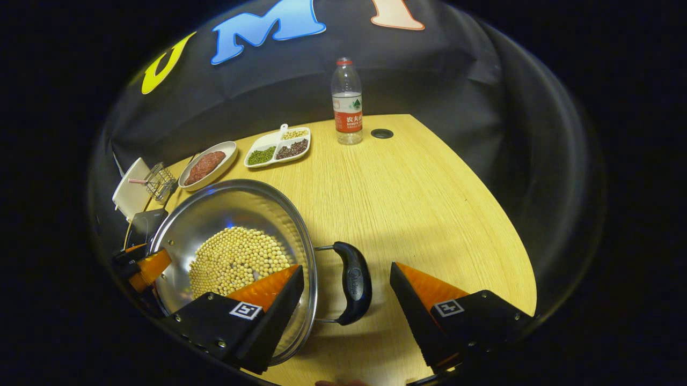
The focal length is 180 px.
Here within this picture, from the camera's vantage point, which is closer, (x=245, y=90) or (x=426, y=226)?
(x=426, y=226)

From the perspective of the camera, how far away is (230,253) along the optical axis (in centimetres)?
18.3

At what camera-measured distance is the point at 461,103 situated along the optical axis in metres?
0.371

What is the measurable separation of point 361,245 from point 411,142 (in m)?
0.284

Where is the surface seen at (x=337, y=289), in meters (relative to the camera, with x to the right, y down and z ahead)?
(-0.007, 0.109, 0.155)

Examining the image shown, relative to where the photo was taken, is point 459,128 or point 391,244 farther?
point 459,128

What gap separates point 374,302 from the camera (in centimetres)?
14.1

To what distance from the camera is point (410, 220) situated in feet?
0.679

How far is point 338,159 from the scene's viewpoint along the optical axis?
0.320 metres

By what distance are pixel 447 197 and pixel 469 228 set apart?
0.210 ft

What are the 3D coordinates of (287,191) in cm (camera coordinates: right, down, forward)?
(-9.3, -1.1, 27.3)

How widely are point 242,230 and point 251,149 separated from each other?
0.867 ft

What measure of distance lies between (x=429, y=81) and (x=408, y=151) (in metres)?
0.323

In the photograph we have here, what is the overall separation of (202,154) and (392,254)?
0.596 metres

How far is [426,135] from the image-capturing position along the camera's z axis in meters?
0.365

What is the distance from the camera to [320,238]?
0.671 ft

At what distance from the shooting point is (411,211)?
216 mm

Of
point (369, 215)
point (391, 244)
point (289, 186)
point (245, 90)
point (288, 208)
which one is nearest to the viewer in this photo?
point (288, 208)

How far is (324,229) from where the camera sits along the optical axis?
0.213 m

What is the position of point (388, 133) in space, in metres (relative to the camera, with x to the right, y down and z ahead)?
(0.108, -0.176, 0.380)

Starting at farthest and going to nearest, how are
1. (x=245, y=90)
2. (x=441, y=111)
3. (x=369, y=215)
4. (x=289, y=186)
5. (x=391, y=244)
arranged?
(x=441, y=111) > (x=245, y=90) > (x=289, y=186) > (x=369, y=215) > (x=391, y=244)

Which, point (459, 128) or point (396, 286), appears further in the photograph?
point (459, 128)

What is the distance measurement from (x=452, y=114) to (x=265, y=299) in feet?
2.106
